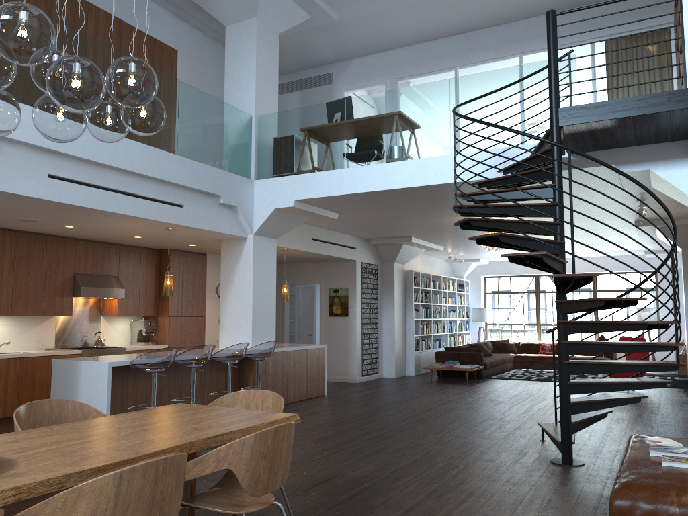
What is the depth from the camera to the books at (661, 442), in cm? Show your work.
Edges: (645, 441), (682, 444)
Actual size across the view ≈ 25.4 cm
Size in pixels = √((682 - 645)² + (444 - 441)²) = 37 px
Focal length ≈ 600 px
Depth = focal length · actual size / size in pixels = 600 · 25.4 / 37 = 411.9 cm
